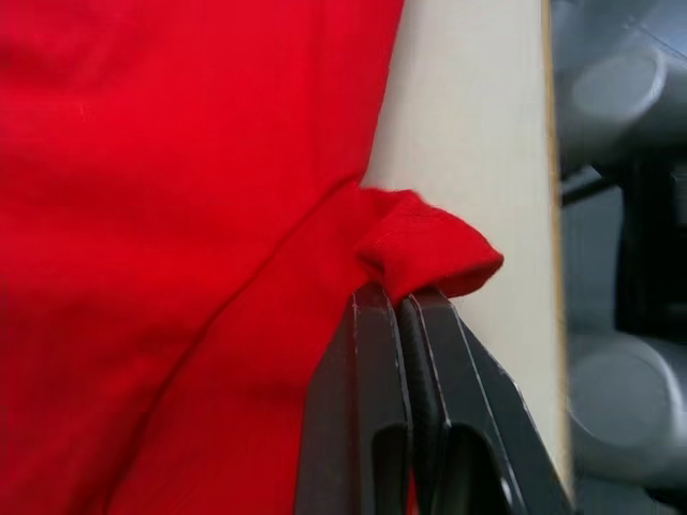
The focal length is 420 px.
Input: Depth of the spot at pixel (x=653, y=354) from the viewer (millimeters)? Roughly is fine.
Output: 276
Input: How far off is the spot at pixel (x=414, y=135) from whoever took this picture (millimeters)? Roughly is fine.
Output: 161
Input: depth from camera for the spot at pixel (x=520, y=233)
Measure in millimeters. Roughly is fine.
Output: 146
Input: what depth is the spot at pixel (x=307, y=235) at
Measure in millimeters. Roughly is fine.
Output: 126
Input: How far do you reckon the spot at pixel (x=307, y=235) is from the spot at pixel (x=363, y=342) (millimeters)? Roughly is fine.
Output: 63
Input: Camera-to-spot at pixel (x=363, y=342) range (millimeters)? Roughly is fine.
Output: 68
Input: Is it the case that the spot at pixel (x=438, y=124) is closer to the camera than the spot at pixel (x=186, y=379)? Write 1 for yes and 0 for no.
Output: 0
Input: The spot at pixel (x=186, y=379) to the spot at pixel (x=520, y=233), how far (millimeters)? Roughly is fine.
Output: 117
